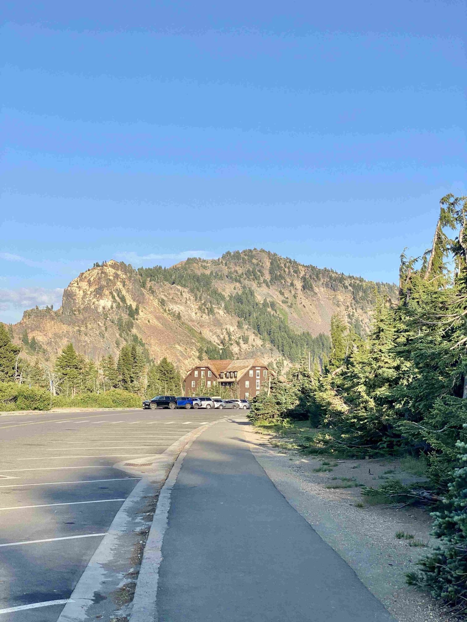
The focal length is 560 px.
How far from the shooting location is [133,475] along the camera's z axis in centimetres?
1324

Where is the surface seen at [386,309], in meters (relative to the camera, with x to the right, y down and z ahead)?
(5.00, -0.04, 18.23)

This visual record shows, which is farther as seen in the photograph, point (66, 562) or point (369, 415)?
point (369, 415)

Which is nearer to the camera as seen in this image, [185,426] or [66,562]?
[66,562]

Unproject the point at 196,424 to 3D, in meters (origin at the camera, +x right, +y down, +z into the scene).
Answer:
(-2.44, 7.43, 36.59)

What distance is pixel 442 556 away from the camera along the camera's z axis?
16.3 feet

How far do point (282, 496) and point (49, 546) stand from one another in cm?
481

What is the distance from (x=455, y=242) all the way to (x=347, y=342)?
27.7 ft

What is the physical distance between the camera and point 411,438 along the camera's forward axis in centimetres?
1033

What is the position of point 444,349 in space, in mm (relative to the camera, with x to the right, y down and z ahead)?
(3305, 599, 8742)

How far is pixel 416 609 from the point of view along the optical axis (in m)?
4.88

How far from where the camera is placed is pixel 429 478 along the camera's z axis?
28.4 feet

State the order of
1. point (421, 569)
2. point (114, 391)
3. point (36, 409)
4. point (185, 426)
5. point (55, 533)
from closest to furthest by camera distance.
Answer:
point (421, 569)
point (55, 533)
point (185, 426)
point (36, 409)
point (114, 391)

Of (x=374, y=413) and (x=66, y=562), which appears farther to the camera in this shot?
(x=374, y=413)

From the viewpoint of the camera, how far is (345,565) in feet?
19.9

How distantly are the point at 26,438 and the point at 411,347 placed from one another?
1618cm

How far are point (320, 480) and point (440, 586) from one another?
26.6 ft

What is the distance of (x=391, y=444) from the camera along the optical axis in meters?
16.1

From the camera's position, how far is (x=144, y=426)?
3186 centimetres

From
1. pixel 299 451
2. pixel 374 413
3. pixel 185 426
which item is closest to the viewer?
pixel 374 413

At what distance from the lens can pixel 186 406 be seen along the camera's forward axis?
68938mm

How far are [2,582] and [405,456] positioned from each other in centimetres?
1185

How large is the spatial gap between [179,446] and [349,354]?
7.34 metres
